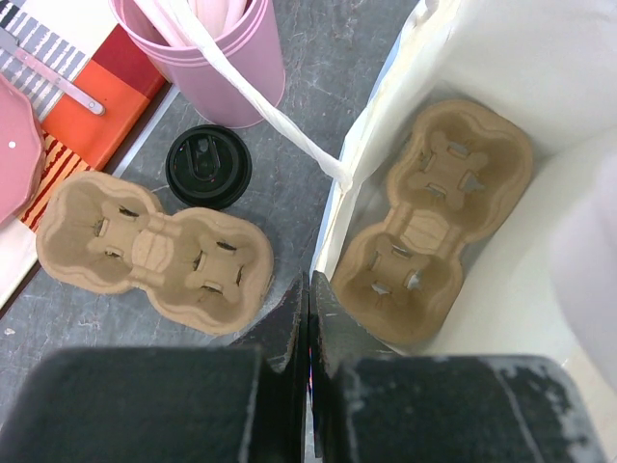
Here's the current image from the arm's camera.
- What's the z-distance of the spot at pixel column 17, row 341 from the camera, in centimetres?
- 39.1 centimetres
- I need to know: is the spot at pixel column 21, row 275 nearer the camera than the spot at pixel column 551, row 133 is? True or false?
- False
- Would you say the spot at pixel column 441, row 176 sits under 20 centimetres away from the camera? True or false?
- False
- From this vantage point, how far off is the spot at pixel column 166, row 206, in centimetres?
- 39.4 centimetres
- How far does the camera sit from the spot at pixel column 184, row 290, in centimetres?
- 36.1 centimetres
- Give me the range from the camera to the spot at pixel column 251, row 217. Answer in centimetres.
- 39.4 centimetres
